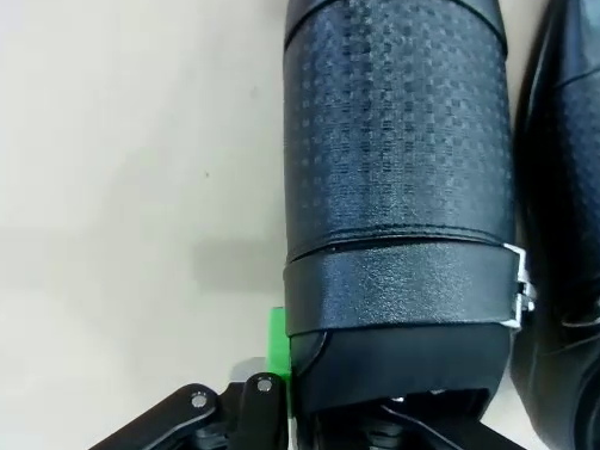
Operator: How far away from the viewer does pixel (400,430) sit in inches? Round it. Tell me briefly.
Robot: Pixel (400,430) sits 4 in from the camera.
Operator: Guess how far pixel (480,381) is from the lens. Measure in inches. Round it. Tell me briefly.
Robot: The z-distance from the camera to pixel (480,381) is 4 in.
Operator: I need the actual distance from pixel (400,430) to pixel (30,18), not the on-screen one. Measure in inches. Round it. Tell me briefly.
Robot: A straight line from pixel (400,430) to pixel (30,18) would be 8 in long.
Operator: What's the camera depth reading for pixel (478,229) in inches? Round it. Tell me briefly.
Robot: Pixel (478,229) has a depth from the camera of 4 in.
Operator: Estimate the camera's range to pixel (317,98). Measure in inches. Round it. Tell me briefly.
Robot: Measured from the camera, pixel (317,98) is 5 in away.
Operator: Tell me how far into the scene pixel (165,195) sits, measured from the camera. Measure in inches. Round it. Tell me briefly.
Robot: The camera sees pixel (165,195) at a depth of 7 in.
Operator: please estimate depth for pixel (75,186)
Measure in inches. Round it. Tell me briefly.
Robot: Looking through the camera, pixel (75,186) is about 7 in away.
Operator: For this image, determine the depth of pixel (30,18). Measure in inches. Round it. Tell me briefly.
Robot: Pixel (30,18) is at a depth of 6 in.
